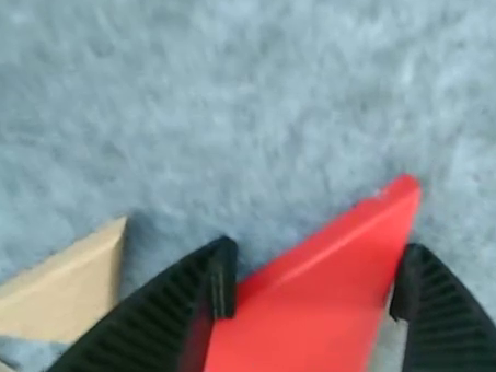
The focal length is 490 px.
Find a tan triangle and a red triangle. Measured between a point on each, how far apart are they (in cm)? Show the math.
Tan triangle: at (55, 299), depth ≈ 10.5 cm
Red triangle: at (291, 353), depth ≈ 11.5 cm
Gap in the image plane ≈ 5.3 cm
Depth gap = 11.5 − 10.5 = 1.0 cm
Straight-line distance = √(gap in the image plane² + depth gap²) = √(5.3² + 1.0²) = 5.4 cm
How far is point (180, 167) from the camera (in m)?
0.100
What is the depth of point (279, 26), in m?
0.085
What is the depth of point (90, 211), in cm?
10.5
